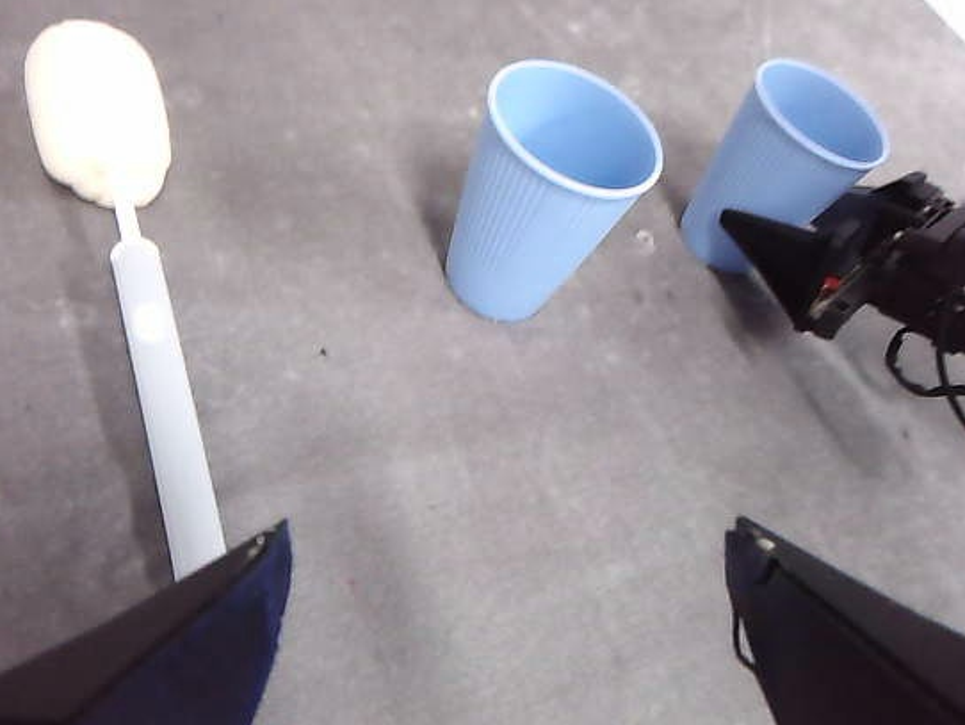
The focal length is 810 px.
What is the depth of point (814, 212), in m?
0.443
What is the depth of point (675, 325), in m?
0.465
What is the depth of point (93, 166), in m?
0.340
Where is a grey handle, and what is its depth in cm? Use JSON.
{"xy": [168, 412], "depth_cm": 30.5}
